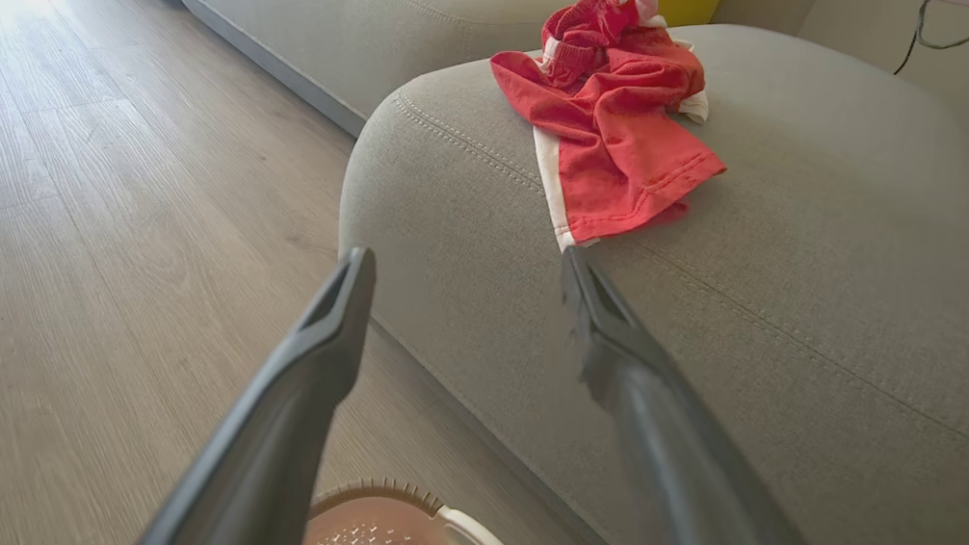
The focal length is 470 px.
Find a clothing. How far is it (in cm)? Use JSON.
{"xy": [615, 76], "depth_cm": 38.5}
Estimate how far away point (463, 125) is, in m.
0.403
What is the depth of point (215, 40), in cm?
132.9
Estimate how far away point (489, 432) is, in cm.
45.8
